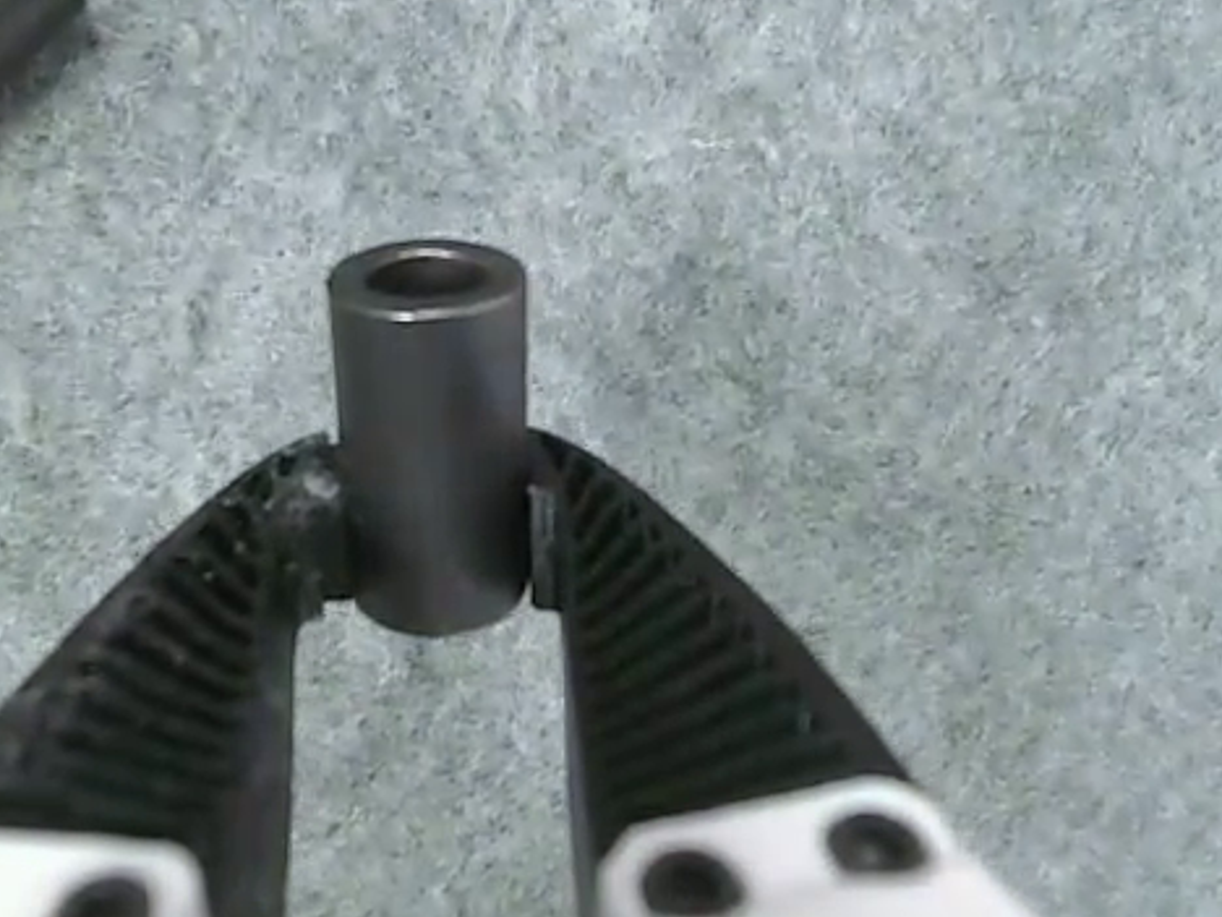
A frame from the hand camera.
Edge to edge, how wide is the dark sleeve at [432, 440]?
Something like 1.9cm.
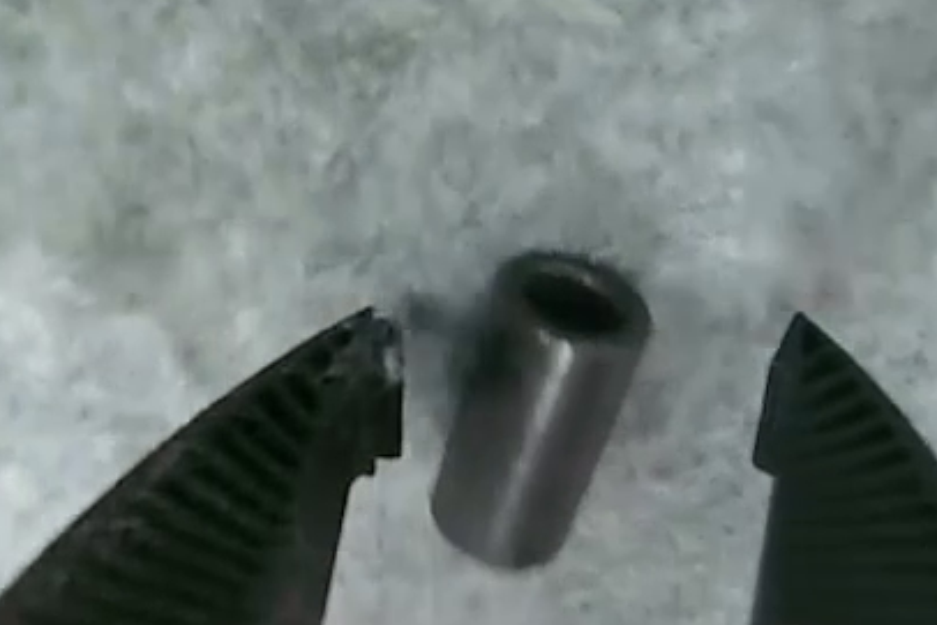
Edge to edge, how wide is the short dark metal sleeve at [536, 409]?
Something like 1.8cm.
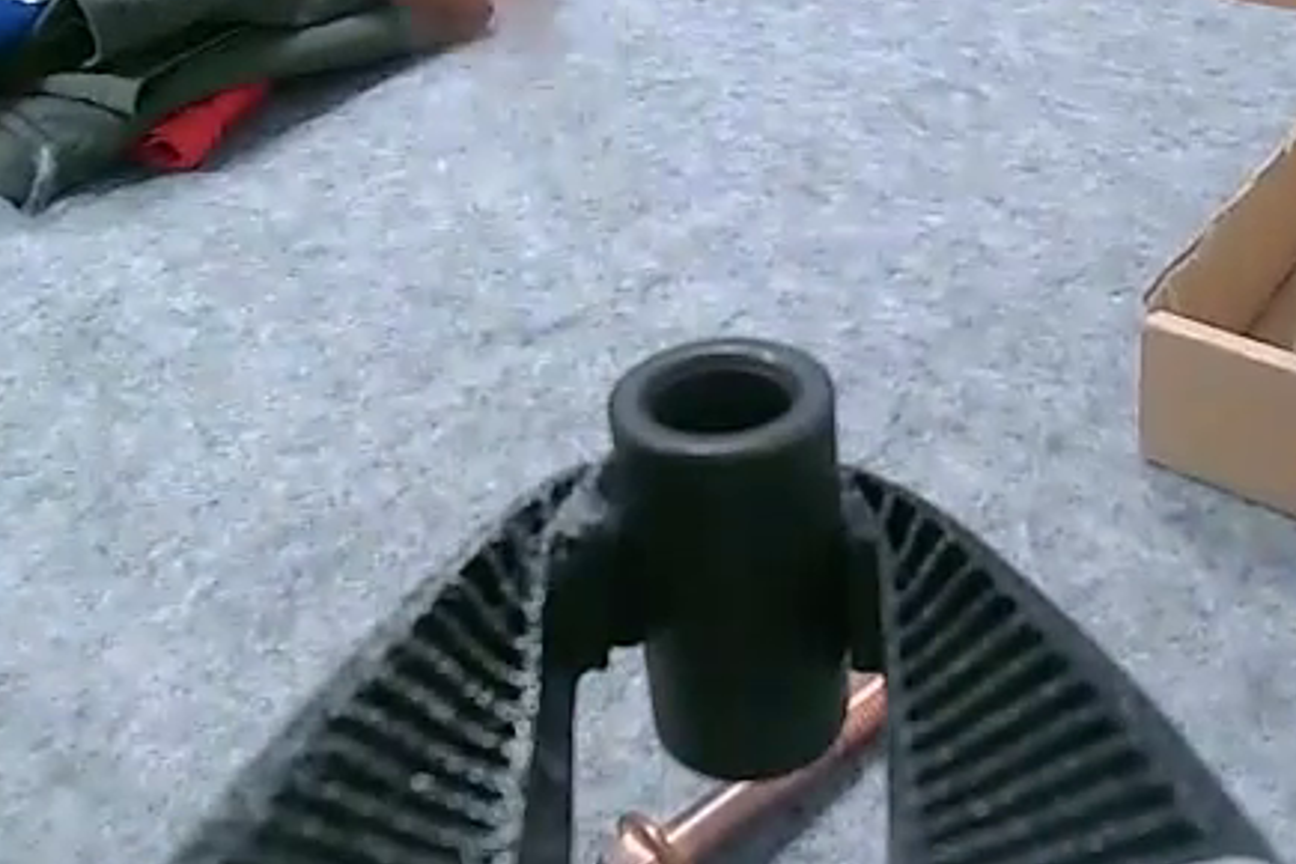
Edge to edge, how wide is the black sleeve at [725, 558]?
Something like 1.8cm.
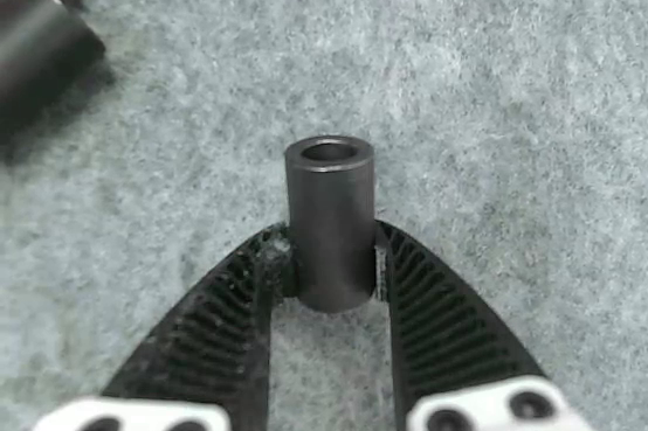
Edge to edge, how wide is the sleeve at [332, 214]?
Something like 1.9cm.
